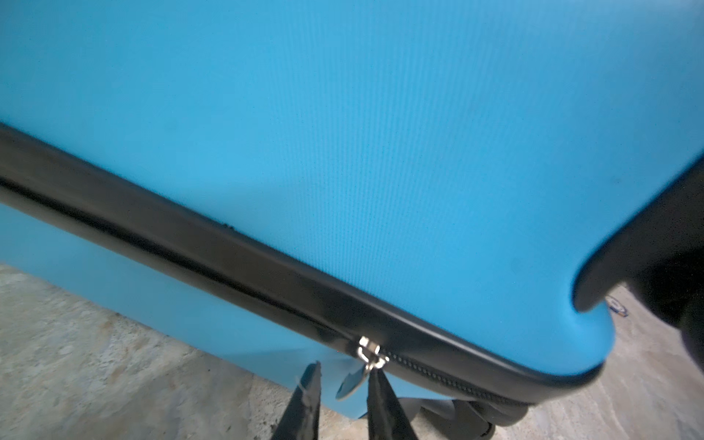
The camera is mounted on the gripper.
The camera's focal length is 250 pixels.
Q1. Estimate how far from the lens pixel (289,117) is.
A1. 4.8 cm

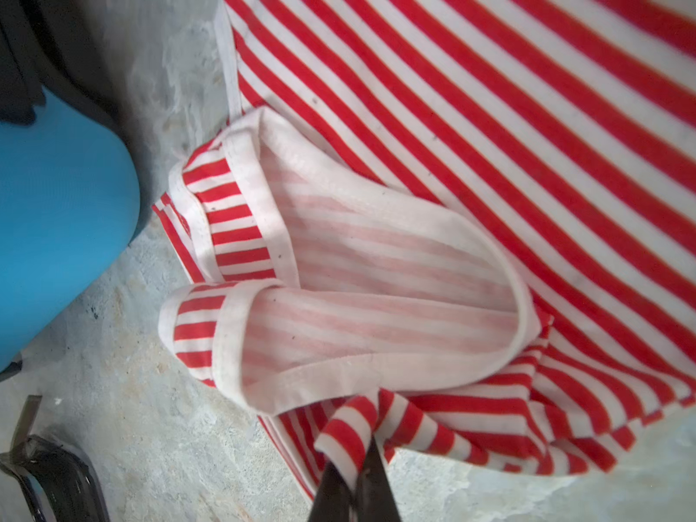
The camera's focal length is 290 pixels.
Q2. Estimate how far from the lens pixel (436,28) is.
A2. 10.7 cm

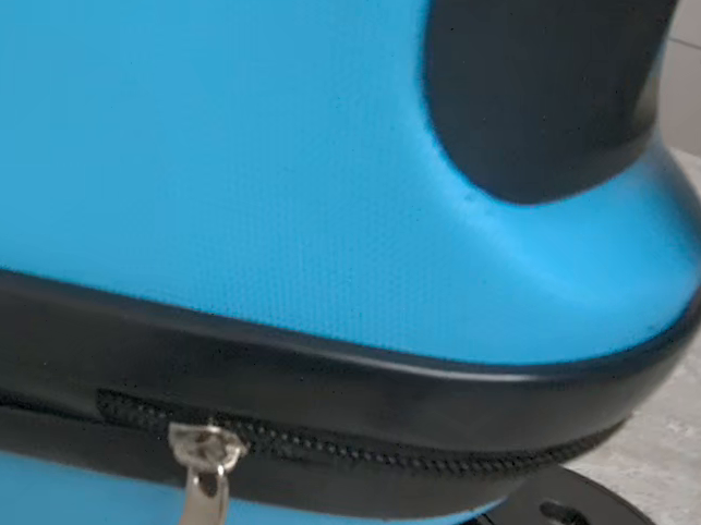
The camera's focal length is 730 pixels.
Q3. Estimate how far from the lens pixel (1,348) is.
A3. 9.3 cm

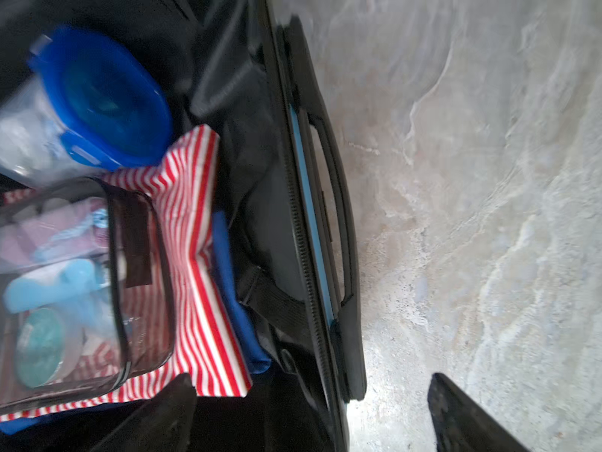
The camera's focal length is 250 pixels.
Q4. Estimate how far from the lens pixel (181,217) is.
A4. 18.8 cm

